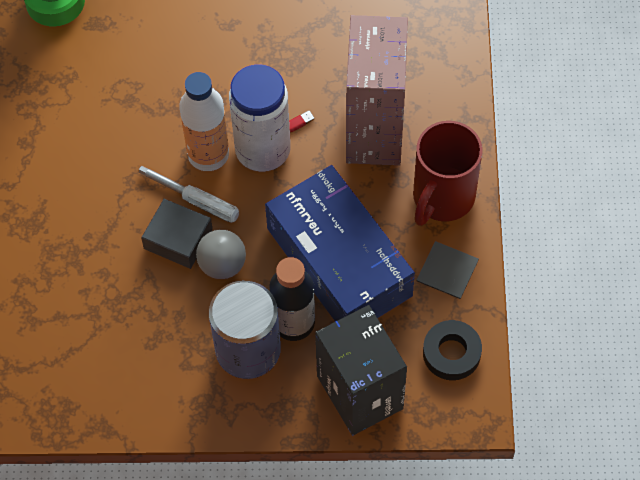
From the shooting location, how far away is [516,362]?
2.586 meters

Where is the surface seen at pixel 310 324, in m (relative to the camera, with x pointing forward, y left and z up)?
(1.902, 0.011, -0.095)

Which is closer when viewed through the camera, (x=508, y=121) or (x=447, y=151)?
(x=447, y=151)

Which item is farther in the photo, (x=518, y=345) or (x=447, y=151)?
(x=518, y=345)

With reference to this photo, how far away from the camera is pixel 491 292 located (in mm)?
1943

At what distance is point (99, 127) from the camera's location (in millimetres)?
2047

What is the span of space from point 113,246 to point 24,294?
0.383 ft

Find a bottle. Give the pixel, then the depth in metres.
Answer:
(293, 299), 1.827 metres

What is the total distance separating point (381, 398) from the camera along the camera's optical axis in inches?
71.31

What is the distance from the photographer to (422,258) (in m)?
1.963

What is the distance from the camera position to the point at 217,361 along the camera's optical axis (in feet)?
6.264

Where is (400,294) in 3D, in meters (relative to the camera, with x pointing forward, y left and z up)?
(1.913, -0.091, -0.062)

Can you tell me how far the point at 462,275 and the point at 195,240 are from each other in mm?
310

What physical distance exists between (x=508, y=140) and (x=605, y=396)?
463 millimetres

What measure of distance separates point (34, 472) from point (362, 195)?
807mm

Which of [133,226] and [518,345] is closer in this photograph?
[133,226]

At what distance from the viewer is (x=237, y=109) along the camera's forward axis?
1909mm

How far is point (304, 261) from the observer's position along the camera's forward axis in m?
1.905
